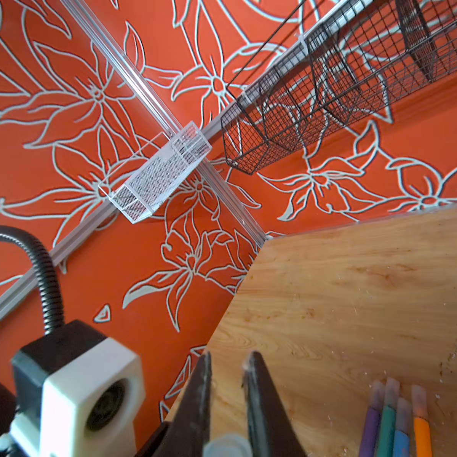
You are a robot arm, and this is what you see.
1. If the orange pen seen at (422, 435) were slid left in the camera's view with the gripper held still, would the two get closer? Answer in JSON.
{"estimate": "yes"}
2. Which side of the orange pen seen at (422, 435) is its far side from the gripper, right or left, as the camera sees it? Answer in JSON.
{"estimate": "right"}
